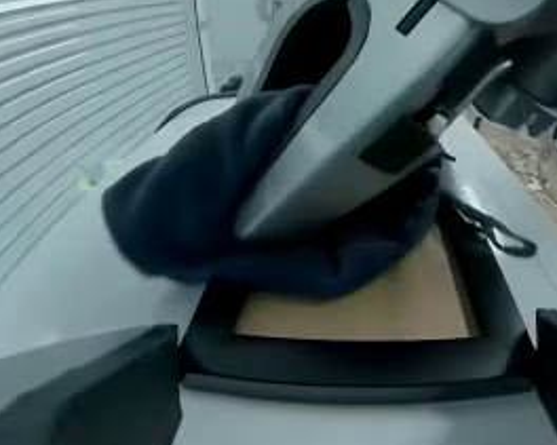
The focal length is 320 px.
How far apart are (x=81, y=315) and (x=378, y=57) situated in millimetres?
157

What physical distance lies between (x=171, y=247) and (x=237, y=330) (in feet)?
0.119

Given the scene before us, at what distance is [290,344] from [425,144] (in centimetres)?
8.0

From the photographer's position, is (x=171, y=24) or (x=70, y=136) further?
(x=171, y=24)

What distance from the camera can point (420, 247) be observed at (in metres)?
0.133

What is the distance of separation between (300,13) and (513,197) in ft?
0.538

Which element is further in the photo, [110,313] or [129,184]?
[110,313]

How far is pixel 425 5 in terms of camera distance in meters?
0.074

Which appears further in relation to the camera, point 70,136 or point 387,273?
point 70,136

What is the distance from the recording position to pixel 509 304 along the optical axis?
98 millimetres

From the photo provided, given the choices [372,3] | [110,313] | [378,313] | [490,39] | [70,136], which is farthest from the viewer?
[70,136]

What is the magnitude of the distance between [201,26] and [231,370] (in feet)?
2.463

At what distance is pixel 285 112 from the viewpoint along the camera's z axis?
4.37 inches

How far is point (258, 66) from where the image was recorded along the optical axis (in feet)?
0.433

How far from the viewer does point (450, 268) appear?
4.72 inches

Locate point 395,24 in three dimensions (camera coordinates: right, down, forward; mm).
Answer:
(34, -61, 81)

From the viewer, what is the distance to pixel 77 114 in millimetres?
403

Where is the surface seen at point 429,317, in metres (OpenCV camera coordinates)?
(0.051, 0.035, 0.103)

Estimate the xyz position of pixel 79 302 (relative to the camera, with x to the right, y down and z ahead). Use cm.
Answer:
(-9.1, 3.8, 14.2)

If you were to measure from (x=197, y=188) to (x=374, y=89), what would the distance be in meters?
0.074

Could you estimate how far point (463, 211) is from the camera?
5.80 inches

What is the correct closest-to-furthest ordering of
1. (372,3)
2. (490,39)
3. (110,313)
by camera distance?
1. (490,39)
2. (372,3)
3. (110,313)

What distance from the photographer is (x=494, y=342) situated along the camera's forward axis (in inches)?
3.45
